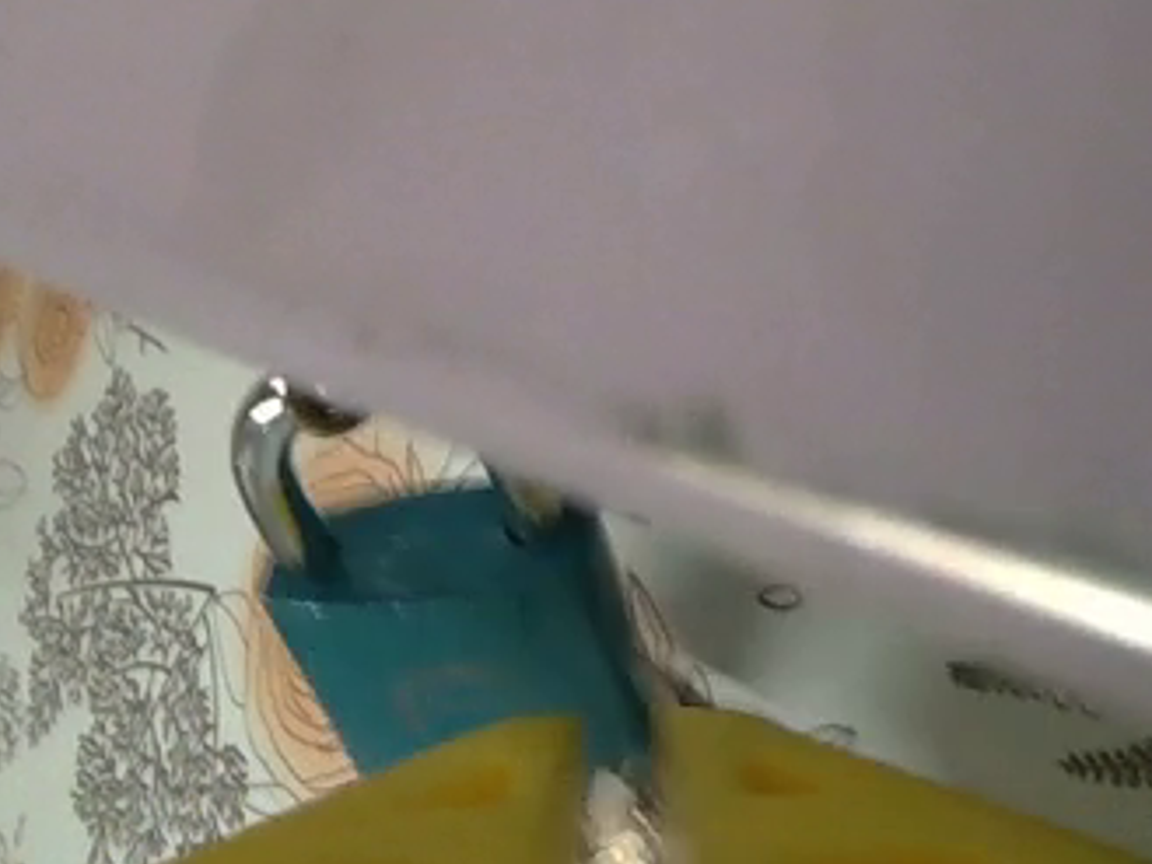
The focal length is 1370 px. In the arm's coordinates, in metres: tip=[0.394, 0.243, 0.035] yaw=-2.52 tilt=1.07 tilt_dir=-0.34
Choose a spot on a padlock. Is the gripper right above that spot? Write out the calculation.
Padlock: pixel (449, 606)
Where the gripper would land: (807, 771)
Offset right in the image ≈ -0.007 m
Offset up in the image ≈ 0.011 m
Image right, in the arm's axes = (cos(yaw), sin(yaw)) = (cos(-2.52), sin(-2.52)) = (-0.813, -0.582)
Image up, in the arm's axes = (-sin(yaw), cos(yaw)) = (0.582, -0.813)
Move = offset right × image right + offset up × image up = -0.007 × (-0.813, -0.582) + 0.011 × (0.582, -0.813) = (0.012, -0.005) m
Target = tip + move = (0.394, 0.243) + (0.012, -0.005) = (0.406, 0.238) m
Distance to move = √(0.012² + (-0.005)²) = 0.013 m
Lined up (within 0.02 m)? 0.013 < 0.02, so yes
